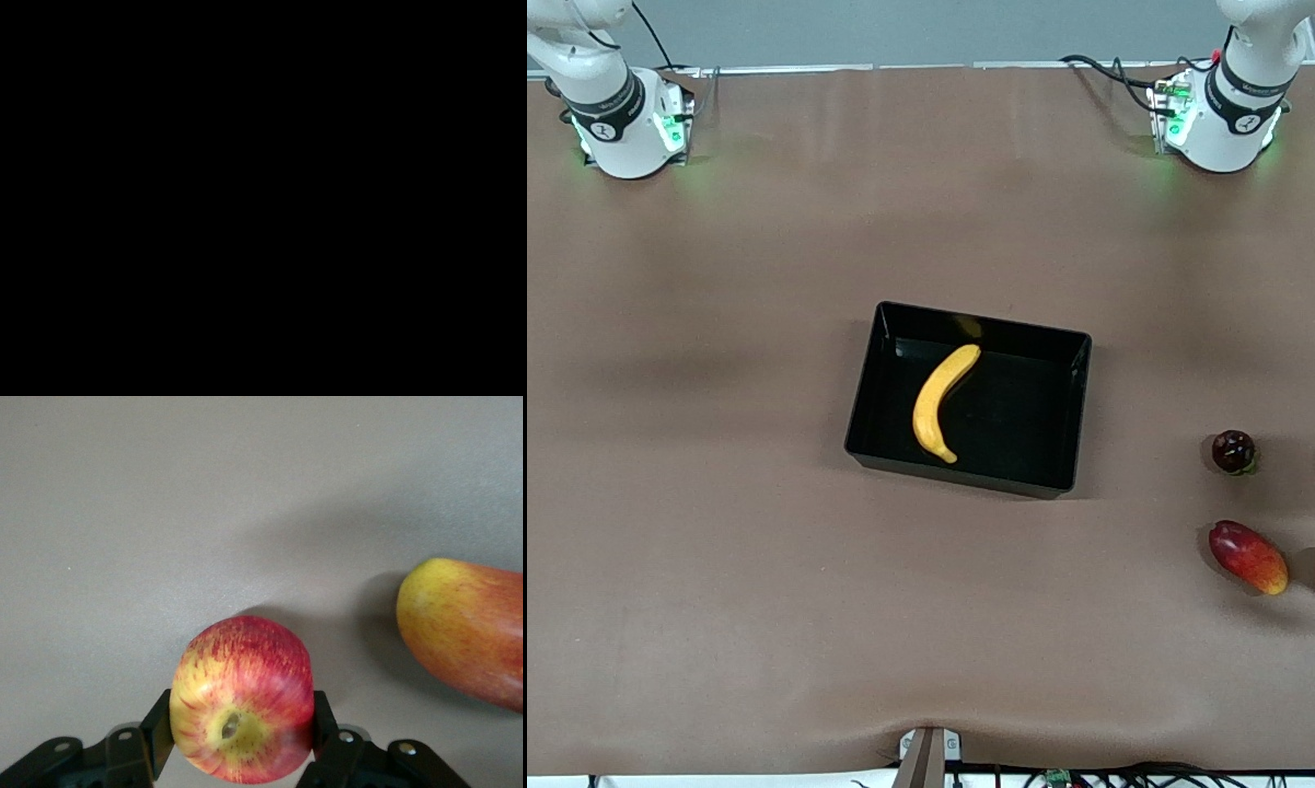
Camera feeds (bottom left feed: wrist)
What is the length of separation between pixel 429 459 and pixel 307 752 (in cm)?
16.8

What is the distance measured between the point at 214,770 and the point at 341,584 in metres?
0.12

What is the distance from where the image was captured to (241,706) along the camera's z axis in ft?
0.42

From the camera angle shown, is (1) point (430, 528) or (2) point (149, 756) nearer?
(2) point (149, 756)

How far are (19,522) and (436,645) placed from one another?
262 millimetres

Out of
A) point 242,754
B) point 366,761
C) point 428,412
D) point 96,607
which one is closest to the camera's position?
point 366,761

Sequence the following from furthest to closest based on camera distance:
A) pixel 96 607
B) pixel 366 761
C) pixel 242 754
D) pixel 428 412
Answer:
pixel 96 607, pixel 428 412, pixel 242 754, pixel 366 761

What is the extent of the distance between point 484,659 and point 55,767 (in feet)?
0.54

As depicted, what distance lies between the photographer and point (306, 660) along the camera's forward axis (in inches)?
5.79

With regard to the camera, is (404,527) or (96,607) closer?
(404,527)

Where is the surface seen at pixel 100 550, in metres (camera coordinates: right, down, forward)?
(-0.107, -0.029, 0.205)

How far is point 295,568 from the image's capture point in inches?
7.50

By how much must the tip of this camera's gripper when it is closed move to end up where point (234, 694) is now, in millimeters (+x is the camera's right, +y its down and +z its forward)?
(-1, -22, -37)

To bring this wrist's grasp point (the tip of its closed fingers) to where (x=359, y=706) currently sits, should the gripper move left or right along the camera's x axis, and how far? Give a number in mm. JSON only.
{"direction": "right", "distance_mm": 68}

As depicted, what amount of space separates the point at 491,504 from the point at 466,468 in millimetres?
25

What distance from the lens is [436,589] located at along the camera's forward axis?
143 mm

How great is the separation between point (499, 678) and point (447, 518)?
0.299ft

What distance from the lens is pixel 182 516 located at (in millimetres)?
197

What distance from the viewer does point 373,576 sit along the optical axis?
0.18 metres

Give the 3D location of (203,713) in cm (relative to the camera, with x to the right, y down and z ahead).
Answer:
(-2.5, 4.8, 12.9)

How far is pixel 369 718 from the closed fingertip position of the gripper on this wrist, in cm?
8.0

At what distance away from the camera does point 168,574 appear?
0.20m

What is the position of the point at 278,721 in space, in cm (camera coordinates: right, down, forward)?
(0.6, 5.2, 12.9)

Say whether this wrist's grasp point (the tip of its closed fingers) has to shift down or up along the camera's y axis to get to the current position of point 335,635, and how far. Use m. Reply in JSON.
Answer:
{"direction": "up", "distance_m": 0.038}

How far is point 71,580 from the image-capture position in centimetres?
20.9

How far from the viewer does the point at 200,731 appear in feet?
0.43

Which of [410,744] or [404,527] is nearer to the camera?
[410,744]
